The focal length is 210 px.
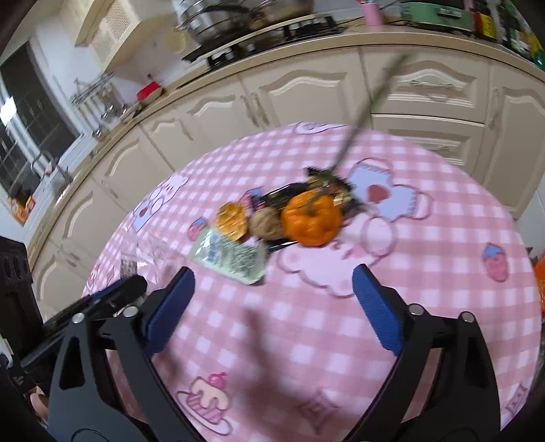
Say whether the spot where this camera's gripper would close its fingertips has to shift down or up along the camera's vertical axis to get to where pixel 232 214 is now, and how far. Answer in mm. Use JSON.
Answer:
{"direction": "up", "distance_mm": 32}

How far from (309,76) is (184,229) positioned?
0.57m

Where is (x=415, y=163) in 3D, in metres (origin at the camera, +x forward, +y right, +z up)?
(0.166, 0.136, 0.045)

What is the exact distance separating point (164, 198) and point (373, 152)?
296mm

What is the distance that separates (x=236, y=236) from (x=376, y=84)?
0.58m

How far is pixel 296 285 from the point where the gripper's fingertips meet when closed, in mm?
25

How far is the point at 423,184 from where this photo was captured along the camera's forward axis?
149 mm

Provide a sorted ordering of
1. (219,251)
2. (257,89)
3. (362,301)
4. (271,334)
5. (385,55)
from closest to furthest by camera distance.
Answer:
(362,301) → (271,334) → (219,251) → (385,55) → (257,89)

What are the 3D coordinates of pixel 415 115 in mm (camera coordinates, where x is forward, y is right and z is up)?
(483, 427, 286)

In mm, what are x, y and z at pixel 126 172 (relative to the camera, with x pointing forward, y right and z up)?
(1004, -867, 218)

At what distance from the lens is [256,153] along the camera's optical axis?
0.27 meters

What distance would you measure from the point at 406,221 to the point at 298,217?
0.08m

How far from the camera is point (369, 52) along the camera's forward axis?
402 mm

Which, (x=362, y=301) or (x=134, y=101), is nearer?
(x=362, y=301)

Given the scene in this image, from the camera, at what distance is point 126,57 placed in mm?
1113

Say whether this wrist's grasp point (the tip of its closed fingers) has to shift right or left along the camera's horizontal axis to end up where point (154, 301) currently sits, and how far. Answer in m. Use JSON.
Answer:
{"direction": "left", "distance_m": 0.054}

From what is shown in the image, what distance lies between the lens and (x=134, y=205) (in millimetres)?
1069

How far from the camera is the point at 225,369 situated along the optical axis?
0.372 feet

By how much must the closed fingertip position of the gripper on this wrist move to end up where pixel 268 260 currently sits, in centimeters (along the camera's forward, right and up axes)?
(3.3, -0.6, -0.4)

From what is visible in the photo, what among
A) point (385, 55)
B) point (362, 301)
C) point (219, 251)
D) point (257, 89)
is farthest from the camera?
point (257, 89)

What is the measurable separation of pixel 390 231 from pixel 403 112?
0.56 metres

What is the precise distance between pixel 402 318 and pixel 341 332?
5.3cm

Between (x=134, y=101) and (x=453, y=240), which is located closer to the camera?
(x=453, y=240)

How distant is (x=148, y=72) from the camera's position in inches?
51.48

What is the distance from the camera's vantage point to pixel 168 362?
0.13 meters

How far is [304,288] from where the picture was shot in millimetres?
137

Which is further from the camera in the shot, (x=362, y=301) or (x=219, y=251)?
(x=219, y=251)
